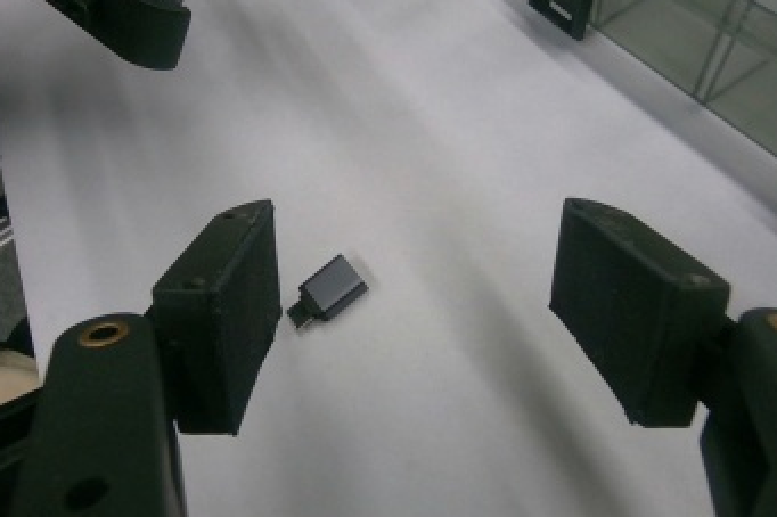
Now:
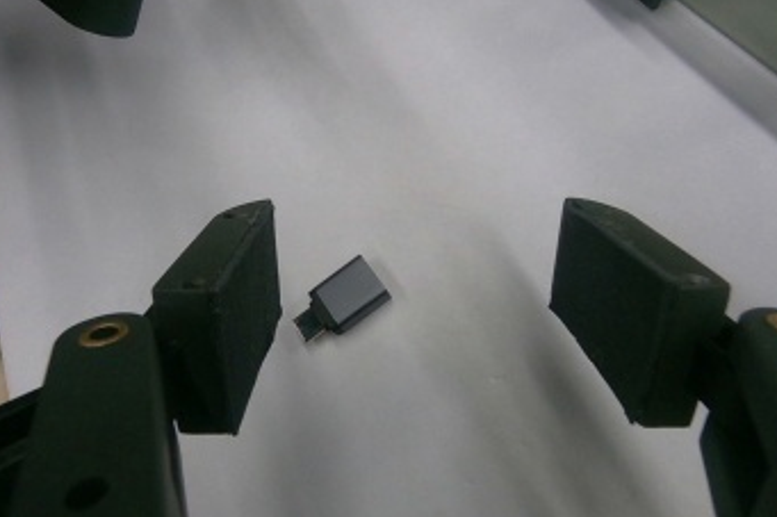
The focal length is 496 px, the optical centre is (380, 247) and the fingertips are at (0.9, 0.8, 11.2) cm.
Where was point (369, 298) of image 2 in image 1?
[350, 289]
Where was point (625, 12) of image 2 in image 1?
[557, 43]
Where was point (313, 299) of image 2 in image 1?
[302, 293]
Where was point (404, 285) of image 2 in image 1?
[380, 279]
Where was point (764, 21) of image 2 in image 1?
[663, 45]
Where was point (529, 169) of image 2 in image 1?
[482, 178]
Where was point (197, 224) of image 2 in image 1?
[201, 226]
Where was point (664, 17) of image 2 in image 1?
[589, 45]
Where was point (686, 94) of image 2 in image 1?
[610, 108]
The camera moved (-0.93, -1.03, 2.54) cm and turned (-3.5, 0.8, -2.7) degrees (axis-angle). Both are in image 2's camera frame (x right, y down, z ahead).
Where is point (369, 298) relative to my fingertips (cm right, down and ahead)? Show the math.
Match in image 1: (350, 289)
Lens distortion: small
With the camera's turn undone = (350, 289) rotated by (3.5, -0.8, 2.7) degrees = (342, 257)
Shift in y = 257 − 298 = -41 px
Pixels from centre = 257 − 247 = 10 px
Depth = (focal length × move down − pixels from centre × move ahead) / shift = (496 × (-1.03) − 10 × 2.54) / (-41) = (-510.88 − 25.4) / (-41) = -536.28 / (-41) = 13.1 cm
Right of the camera = (x − centre x) × depth / focal length = (369 − 380) × 13.1 / 496 = -0.3 cm
Down from the camera = (y − centre y) × depth / focal length = (298 − 247) × 13.1 / 496 = 1.3 cm
From the fingertips = (right, down, depth) − fingertips = (-0.3, 1.3, 13.1) − (0.9, 0.8, 11.2) = (-1.2, 0.5, 1.9) cm
Between the fingers? no
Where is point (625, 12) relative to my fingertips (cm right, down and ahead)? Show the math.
Match in image 1: (557, 43)
Lens distortion: small
With the camera's turn undone = (557, 43) rotated by (3.5, -0.8, 2.7) degrees = (564, 16)
Shift in x = 564 − 625 = -61 px
Pixels from centre = 564 − 380 = 184 px
Depth = (focal length × move right − pixels from centre × move ahead) / shift = (496 × (-0.93) − 184 × 2.54) / (-61) = (-461.28 − 467.36) / (-61) = -928.64 / (-61) = 15.2 cm
Right of the camera = (x − centre x) × depth / focal length = (625 − 380) × 15.2 / 496 = 7.5 cm
Down from the camera = (y − centre y) × depth / focal length = (12 − 247) × 15.2 / 496 = -7.2 cm
From the fingertips = (right, down, depth) − fingertips = (7.5, -7.2, 15.2) − (0.9, 0.8, 11.2) = (6.6, -8.0, 4.0) cm
Between the fingers? no
